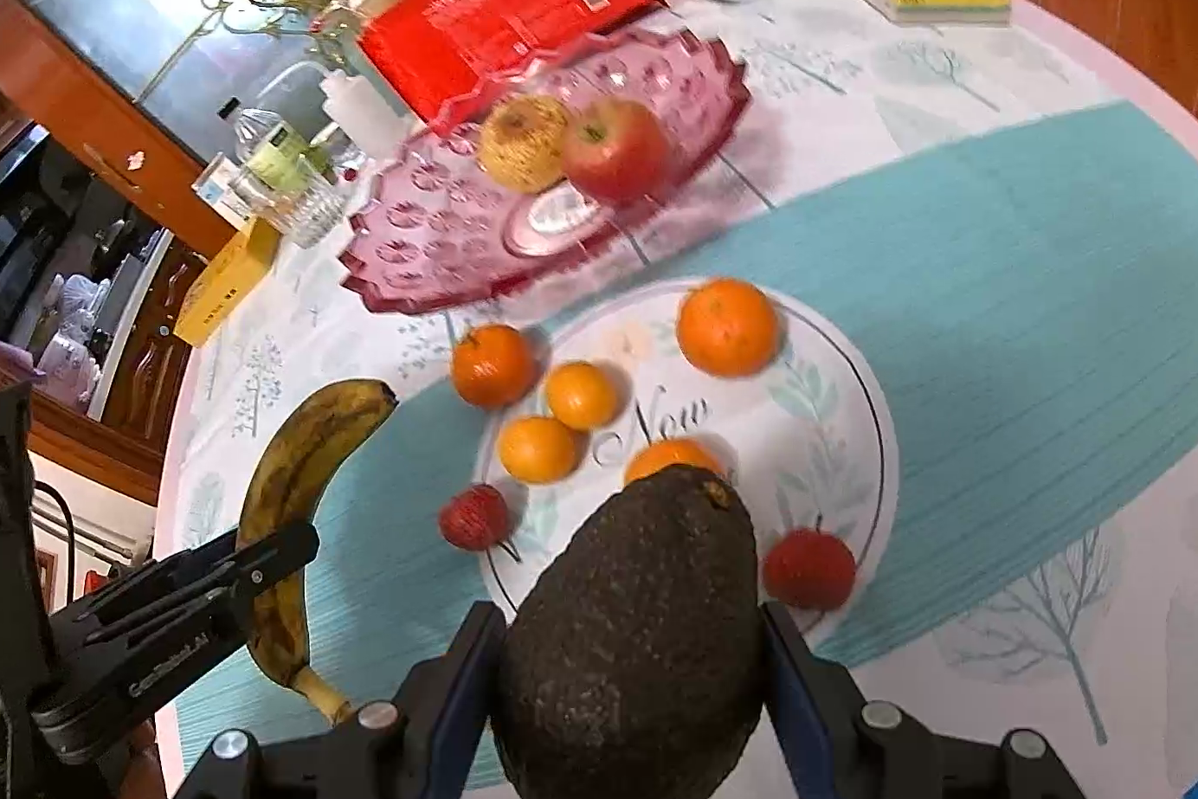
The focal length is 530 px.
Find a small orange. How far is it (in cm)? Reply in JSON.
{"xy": [729, 324], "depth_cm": 21.4}
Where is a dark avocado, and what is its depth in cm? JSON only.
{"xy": [627, 684], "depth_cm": 8.6}
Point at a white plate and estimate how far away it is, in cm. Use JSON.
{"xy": [801, 434], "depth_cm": 22.1}
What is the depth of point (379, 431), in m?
0.315
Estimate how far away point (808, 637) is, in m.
0.191
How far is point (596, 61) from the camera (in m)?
0.311
